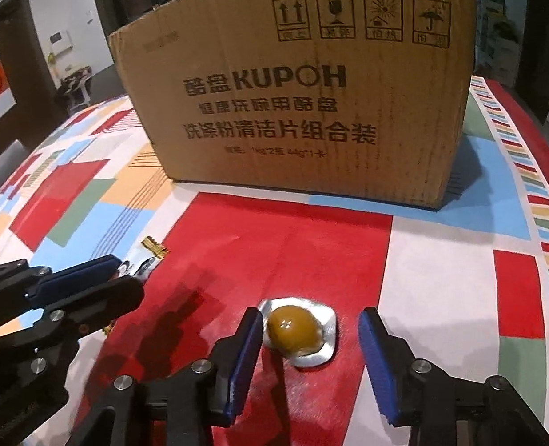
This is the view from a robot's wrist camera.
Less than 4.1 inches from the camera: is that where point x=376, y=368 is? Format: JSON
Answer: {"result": true}
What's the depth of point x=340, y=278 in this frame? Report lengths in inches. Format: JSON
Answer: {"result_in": 5.8}
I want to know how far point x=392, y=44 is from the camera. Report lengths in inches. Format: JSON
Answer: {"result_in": 3.8}
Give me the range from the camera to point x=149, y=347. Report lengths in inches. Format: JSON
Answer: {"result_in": 5.5}
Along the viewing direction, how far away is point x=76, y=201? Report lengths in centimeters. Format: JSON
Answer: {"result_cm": 29.1}
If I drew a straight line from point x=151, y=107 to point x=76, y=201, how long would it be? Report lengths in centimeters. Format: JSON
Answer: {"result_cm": 20.8}
